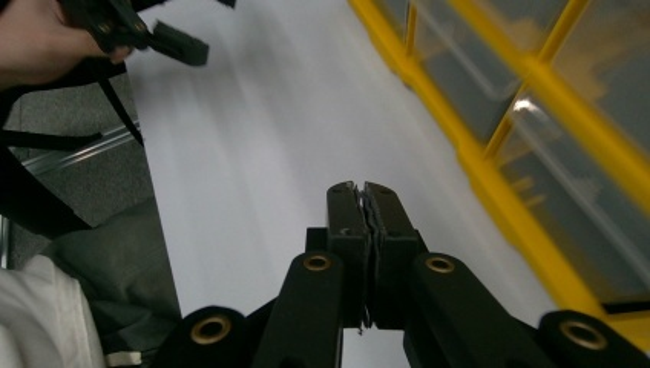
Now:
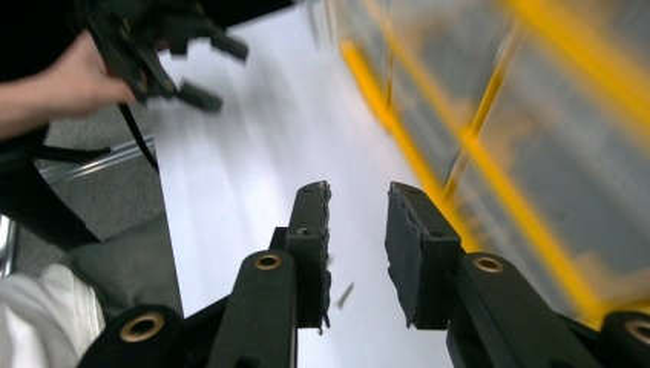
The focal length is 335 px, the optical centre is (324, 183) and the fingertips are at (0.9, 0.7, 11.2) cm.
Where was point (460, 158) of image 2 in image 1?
[519, 96]
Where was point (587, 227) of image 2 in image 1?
out of view
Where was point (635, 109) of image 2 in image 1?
out of view
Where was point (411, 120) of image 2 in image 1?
[446, 60]
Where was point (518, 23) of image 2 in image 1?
out of view
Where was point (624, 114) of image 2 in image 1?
out of view
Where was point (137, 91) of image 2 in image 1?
[98, 34]
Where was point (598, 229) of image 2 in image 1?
out of view
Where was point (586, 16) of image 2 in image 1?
out of view
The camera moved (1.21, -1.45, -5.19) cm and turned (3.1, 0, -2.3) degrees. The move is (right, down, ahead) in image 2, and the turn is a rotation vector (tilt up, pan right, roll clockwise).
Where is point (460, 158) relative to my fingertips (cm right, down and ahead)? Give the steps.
Match in image 1: (519, 96)
Lens distortion: small
Without the rotation = (519, 96) rotated by (-3.1, 0, 2.3) degrees = (520, 123)
Shift in x = 520 - 460 = 60 px
Pixels from centre = 520 - 324 = 196 px
Depth = (focal length * move right - pixels from centre * move ahead) / shift = (335 * 1.21 - 196 * (-5.19)) / 60 = (405.35 - (-1017.24)) / 60 = 1422.59 / 60 = 23.7 cm
Right of the camera = (x - centre x) * depth / focal length = (460 - 324) * 23.7 / 335 = 9.6 cm
Down from the camera = (y - centre y) * depth / focal length = (158 - 183) * 23.7 / 335 = -1.8 cm
From the fingertips = (right, down, depth) - fingertips = (9.6, -1.8, 23.7) - (0.9, 0.7, 11.2) = (8.7, -2.5, 12.5) cm
Would the fingertips close on that exact spot? no
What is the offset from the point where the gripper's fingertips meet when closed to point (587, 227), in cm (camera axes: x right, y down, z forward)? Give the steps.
Match in image 1: out of view, so can't triangulate
Depth ~ 15.3 cm
Right of the camera ~ 12.2 cm
Down from the camera ~ 2.0 cm
From the fingertips = (right, down, depth) - fingertips = (12.2, 2.0, 15.3) - (0.9, 0.7, 11.2) = (11.3, 1.3, 4.1) cm
Would the fingertips close on that exact spot? no
